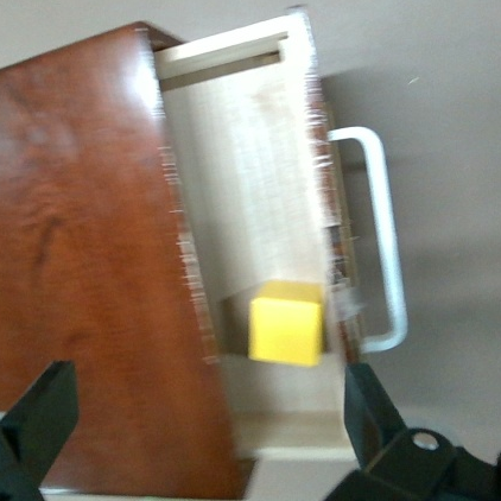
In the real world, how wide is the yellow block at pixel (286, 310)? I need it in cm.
5.2cm
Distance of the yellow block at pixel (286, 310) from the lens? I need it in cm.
33.2cm
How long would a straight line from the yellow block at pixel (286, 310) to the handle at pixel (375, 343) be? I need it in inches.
3.3in
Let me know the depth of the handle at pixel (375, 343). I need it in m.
0.357m
